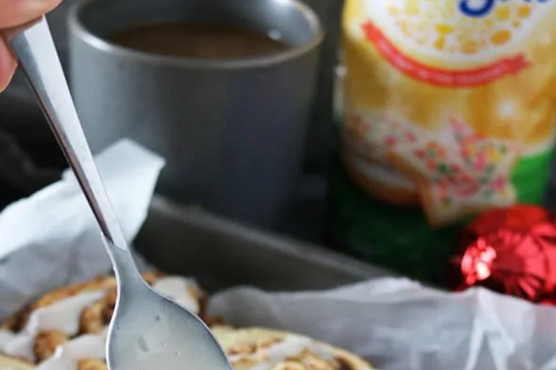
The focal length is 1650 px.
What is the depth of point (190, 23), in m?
0.56
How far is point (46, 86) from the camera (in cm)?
40.7
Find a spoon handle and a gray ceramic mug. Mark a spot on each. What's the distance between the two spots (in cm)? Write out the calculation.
Spoon handle: at (66, 124), depth: about 40.9 cm
Gray ceramic mug: at (202, 96), depth: about 51.5 cm
Gap in the image plane: about 4.2 cm
Depth gap = 51.5 - 40.9 = 10.6 cm
Total distance = sqrt(gap in the image plane^2 + depth gap^2) = sqrt(4.2^2 + 10.6^2) = 11.4 cm
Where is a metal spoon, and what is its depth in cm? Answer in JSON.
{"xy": [142, 318], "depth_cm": 42.7}
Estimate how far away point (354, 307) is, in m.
0.50
